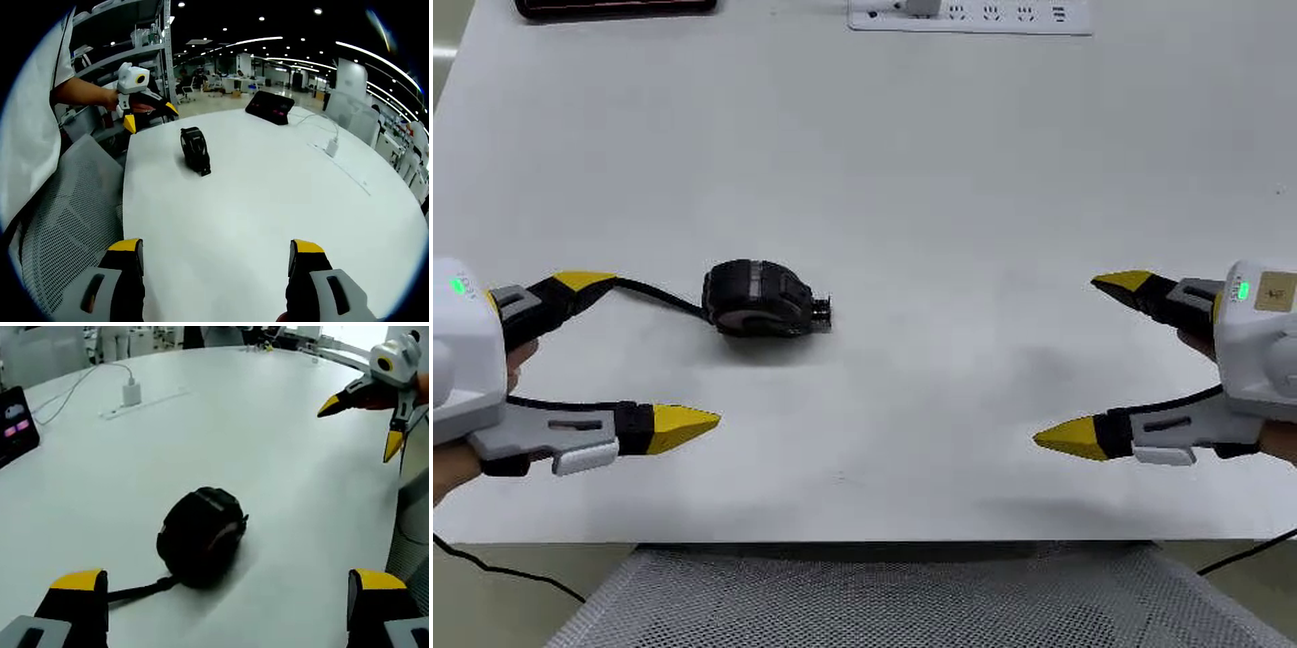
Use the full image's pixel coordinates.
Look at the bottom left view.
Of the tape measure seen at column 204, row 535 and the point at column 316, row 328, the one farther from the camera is the point at column 316, row 328.
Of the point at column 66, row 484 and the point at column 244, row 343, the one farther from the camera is the point at column 244, row 343.
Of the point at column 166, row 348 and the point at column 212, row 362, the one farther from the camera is the point at column 166, row 348.
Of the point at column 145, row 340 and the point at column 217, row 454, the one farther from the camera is the point at column 145, row 340.
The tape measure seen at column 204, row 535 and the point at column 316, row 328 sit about 5.8 m from each other.
